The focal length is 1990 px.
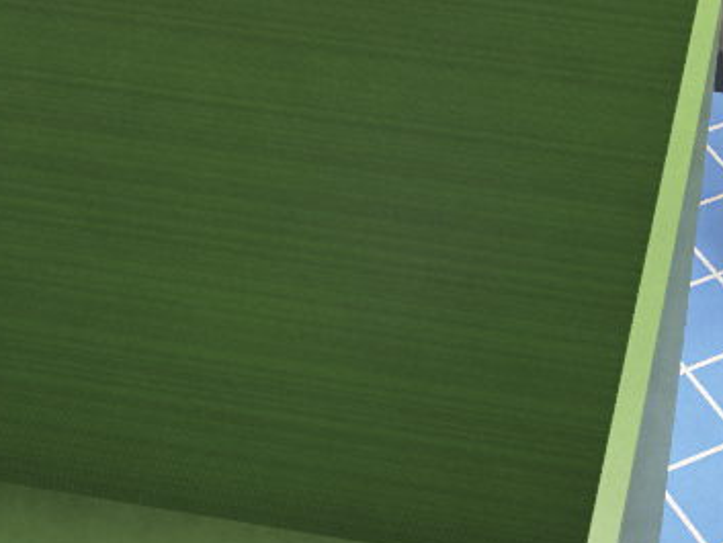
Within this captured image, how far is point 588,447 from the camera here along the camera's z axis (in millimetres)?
536

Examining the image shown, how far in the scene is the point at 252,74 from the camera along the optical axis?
1.553 ft

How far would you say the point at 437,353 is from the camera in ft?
1.72

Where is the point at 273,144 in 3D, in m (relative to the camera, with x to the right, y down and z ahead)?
(-0.021, -0.031, 0.487)

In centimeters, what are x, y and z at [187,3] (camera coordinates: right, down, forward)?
(-4.0, -6.2, 46.3)

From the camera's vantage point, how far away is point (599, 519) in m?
0.32

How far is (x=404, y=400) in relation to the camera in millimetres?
540

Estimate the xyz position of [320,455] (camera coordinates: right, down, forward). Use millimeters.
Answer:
(-12, 52, 565)

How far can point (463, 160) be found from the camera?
0.48m

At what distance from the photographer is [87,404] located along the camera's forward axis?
574 mm

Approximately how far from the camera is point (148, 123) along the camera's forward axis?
1.616ft

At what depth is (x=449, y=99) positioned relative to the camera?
46.4cm
